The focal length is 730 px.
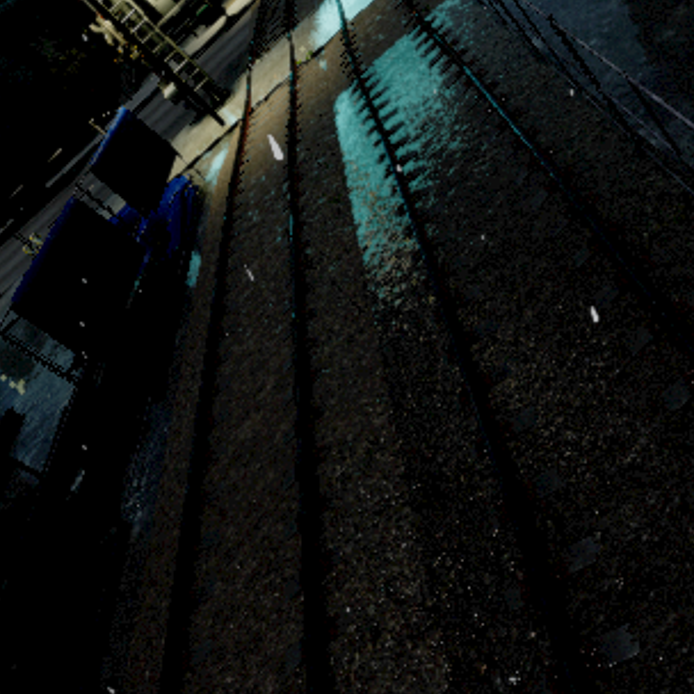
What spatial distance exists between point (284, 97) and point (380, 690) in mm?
18335

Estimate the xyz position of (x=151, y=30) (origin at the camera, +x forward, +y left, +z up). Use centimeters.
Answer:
(2496, 691, 1127)

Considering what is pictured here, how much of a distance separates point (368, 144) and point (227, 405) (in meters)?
6.03

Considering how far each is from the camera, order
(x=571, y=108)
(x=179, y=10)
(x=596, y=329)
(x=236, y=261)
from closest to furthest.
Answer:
(x=596, y=329) < (x=571, y=108) < (x=236, y=261) < (x=179, y=10)

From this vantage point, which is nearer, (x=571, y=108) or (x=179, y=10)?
(x=571, y=108)

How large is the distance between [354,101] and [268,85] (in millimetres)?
8311

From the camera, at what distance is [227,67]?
33.0m

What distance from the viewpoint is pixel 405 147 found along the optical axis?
13176 mm

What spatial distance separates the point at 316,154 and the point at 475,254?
7.89m

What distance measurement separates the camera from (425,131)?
13.0m

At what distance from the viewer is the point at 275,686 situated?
7875 mm

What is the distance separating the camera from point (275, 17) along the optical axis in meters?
32.2

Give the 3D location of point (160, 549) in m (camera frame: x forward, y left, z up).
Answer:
(11.05, 2.53, -2.67)

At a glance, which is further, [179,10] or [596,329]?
[179,10]

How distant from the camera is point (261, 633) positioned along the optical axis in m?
8.45

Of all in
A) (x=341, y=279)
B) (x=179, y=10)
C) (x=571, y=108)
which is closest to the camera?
(x=571, y=108)

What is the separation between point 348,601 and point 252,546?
6.69ft

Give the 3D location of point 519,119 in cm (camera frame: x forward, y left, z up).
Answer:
(1080, -269, 357)

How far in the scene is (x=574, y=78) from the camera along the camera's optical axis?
10.7 m

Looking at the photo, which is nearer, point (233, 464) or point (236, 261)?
point (233, 464)

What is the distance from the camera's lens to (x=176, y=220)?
66.8ft

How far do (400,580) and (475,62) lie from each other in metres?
9.72

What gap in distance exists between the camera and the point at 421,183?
39.0ft
